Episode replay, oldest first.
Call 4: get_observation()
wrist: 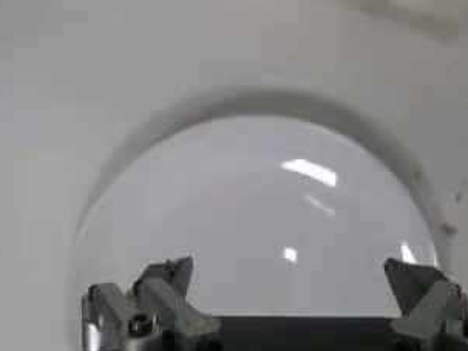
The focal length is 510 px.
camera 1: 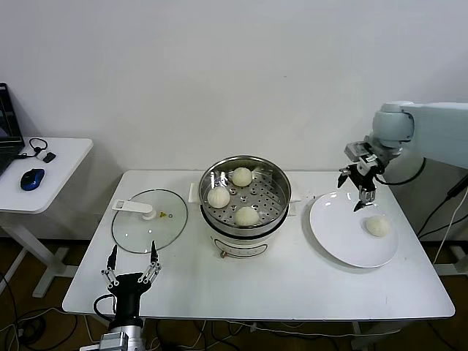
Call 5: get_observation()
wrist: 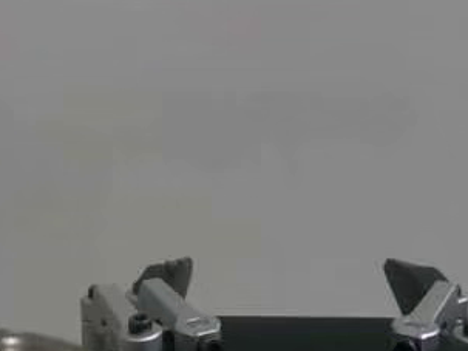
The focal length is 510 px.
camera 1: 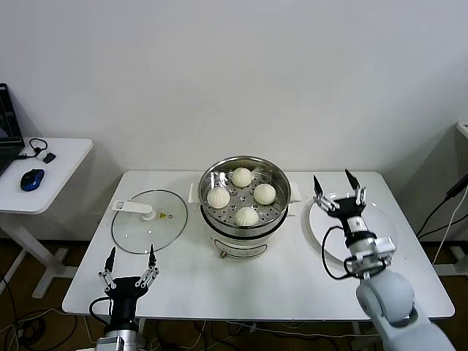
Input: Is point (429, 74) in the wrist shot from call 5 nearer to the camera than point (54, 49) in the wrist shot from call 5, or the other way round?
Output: Point (429, 74) in the wrist shot from call 5.
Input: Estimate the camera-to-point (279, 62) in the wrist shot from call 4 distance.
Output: 43.0 cm.
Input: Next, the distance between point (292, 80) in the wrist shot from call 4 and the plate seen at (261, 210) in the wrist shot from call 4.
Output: 11.5 cm.
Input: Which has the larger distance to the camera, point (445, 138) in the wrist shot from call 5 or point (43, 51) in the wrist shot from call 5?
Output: Point (43, 51) in the wrist shot from call 5.
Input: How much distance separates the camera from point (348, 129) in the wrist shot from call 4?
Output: 43.6 cm.
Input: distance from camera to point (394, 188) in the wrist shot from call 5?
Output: 52.3 cm.
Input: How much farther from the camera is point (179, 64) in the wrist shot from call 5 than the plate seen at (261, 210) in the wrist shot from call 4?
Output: 14.1 cm.
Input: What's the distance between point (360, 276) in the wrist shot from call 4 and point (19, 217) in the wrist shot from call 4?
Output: 29.7 cm.
